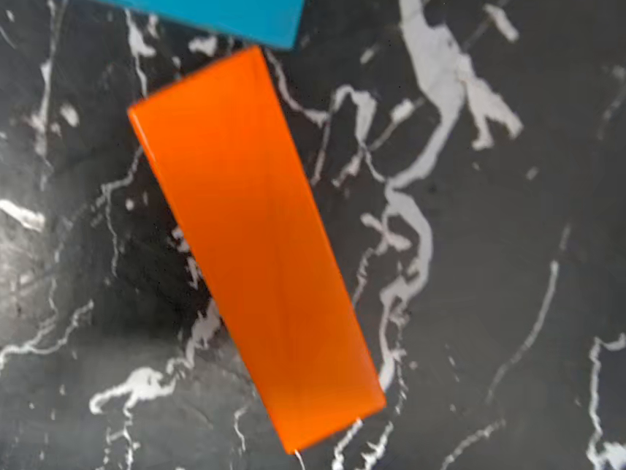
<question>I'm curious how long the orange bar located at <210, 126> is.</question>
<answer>86 mm</answer>
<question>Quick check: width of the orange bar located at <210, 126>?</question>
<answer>28 mm</answer>
